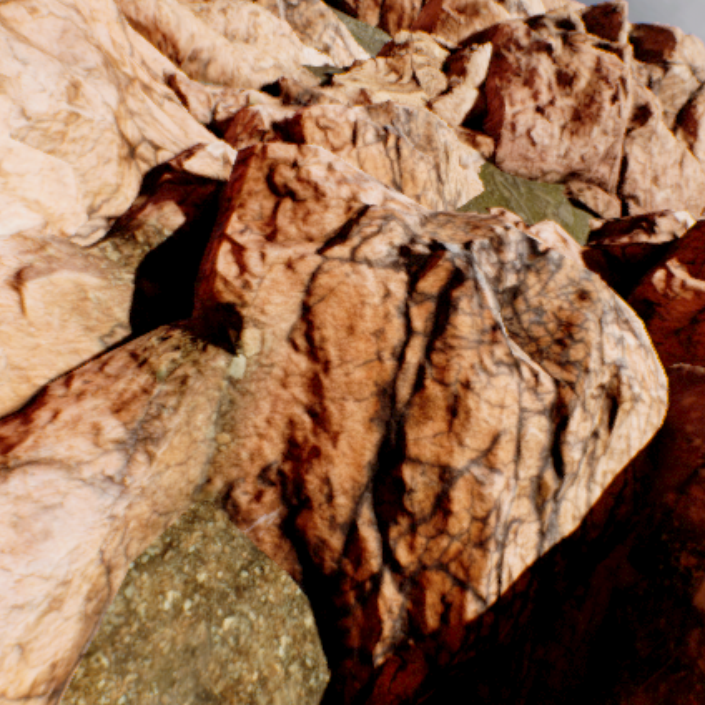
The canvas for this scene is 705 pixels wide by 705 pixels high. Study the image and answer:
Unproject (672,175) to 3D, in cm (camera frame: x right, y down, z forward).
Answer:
(1509, -834, 2342)

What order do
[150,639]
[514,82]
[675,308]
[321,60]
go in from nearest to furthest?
[150,639]
[675,308]
[514,82]
[321,60]

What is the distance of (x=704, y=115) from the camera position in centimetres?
2372

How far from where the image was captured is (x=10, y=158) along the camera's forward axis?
11.3 m

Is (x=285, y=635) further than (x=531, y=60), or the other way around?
(x=531, y=60)

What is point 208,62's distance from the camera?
19.5 metres

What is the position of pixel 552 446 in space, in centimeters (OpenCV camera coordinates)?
(408, 189, 1051)

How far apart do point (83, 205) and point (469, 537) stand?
11105 mm

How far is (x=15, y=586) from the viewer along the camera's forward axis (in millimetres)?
7676

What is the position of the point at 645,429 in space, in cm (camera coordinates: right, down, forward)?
(703, 184, 1217)

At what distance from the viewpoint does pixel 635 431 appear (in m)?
12.0

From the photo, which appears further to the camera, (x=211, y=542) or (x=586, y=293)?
(x=586, y=293)

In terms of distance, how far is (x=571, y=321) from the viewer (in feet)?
36.9

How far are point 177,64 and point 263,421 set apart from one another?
50.2ft

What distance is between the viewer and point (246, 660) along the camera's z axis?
30.7 feet

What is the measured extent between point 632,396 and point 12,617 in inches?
464

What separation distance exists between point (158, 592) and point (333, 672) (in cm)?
342

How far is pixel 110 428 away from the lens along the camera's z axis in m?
9.26

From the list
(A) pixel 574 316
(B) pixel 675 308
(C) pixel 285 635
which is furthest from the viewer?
(B) pixel 675 308

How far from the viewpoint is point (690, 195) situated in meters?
24.0

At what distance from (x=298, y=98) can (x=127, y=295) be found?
38.9 ft

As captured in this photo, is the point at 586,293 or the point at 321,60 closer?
the point at 586,293

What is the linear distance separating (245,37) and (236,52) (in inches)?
93.4
